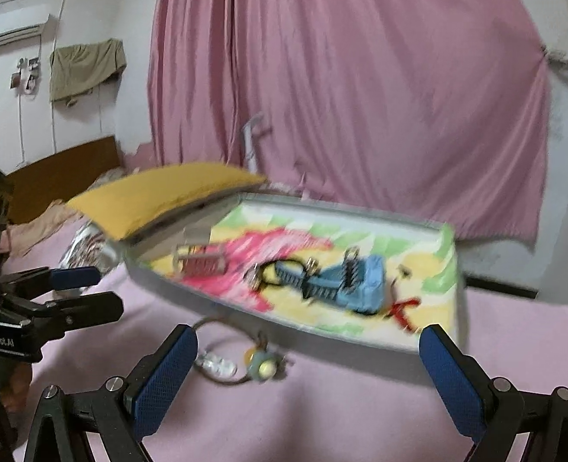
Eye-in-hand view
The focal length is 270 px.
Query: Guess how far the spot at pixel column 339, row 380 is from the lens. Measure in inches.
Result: 6.5 in
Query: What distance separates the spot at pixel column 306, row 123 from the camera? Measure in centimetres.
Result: 128.5 cm
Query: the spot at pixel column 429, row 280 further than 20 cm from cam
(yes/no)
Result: Yes
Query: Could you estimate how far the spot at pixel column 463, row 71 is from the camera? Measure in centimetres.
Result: 79.1 cm
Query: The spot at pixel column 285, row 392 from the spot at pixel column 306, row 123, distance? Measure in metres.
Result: 1.310 m
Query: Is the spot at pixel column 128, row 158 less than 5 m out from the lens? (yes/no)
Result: Yes
